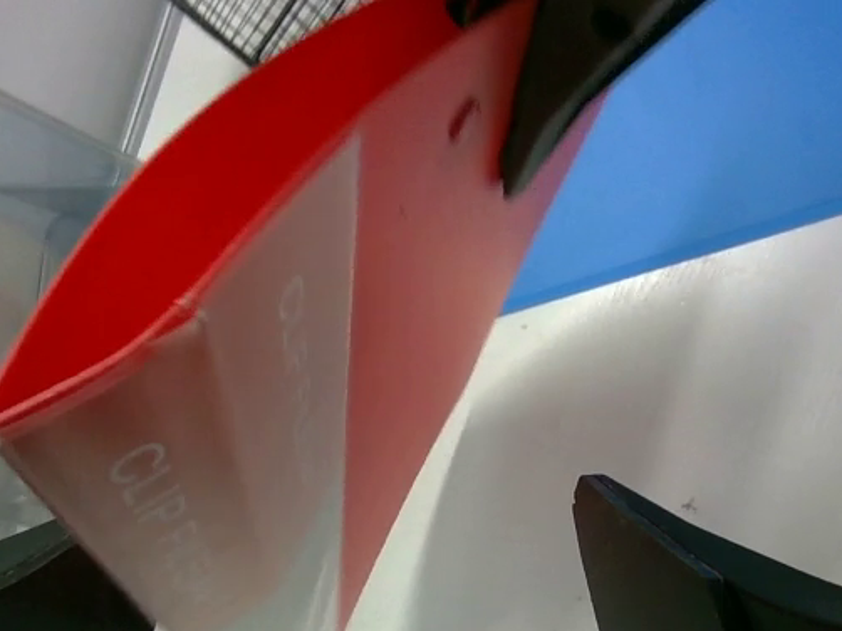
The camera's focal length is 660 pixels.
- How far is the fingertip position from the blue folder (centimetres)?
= 42.2
